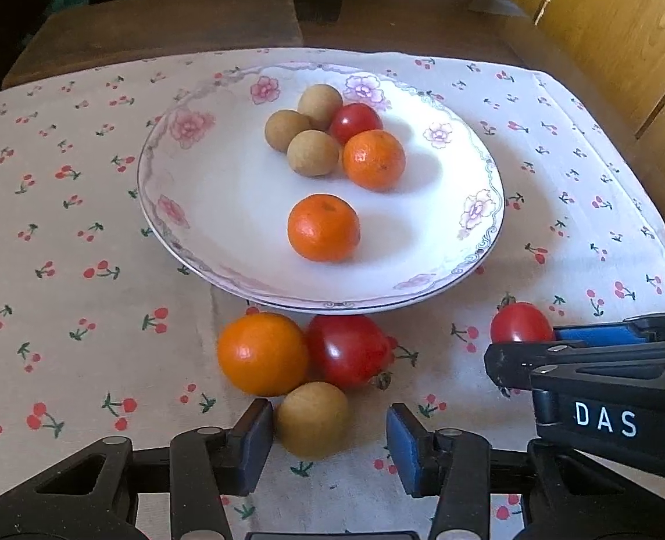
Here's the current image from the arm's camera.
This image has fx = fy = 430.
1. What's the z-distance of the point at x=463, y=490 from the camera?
approximately 72 millimeters
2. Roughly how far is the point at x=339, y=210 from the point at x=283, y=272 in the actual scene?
approximately 37 millimeters
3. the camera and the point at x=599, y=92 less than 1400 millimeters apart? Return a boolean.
true
